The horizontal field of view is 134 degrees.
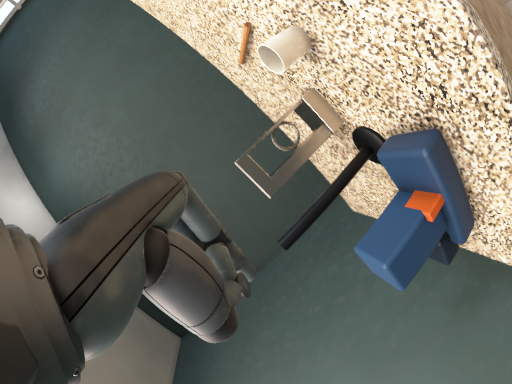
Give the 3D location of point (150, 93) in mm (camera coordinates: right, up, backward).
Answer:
(-878, 820, -1551)

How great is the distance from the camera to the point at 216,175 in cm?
169.8

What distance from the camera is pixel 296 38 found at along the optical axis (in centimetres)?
28.2

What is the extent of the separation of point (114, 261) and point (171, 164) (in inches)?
67.64

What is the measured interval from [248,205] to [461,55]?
167.5cm

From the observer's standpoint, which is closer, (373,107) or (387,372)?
(373,107)

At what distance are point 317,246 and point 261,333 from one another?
0.69 meters

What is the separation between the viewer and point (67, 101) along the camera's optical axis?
1418 millimetres

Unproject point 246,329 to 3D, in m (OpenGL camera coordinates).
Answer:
(-0.063, -0.909, -1.252)

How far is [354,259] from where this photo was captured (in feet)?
3.44

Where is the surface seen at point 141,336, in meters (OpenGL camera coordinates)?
(-0.990, -1.250, -1.425)

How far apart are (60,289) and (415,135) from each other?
1.242 feet

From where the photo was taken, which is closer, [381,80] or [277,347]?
[381,80]

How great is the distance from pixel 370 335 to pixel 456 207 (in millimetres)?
669

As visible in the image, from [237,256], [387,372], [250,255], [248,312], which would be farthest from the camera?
[250,255]

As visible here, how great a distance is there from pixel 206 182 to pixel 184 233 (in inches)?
61.47

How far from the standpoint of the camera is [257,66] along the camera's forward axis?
0.51 metres

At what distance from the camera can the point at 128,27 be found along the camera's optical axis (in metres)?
1.43

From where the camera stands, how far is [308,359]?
2.441ft

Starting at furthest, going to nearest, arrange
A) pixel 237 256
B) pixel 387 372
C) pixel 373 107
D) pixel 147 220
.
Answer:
pixel 387 372 > pixel 373 107 > pixel 237 256 > pixel 147 220

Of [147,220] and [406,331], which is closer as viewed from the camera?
[147,220]

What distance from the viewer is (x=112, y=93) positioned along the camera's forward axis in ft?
4.90

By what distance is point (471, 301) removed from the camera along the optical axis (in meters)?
0.39
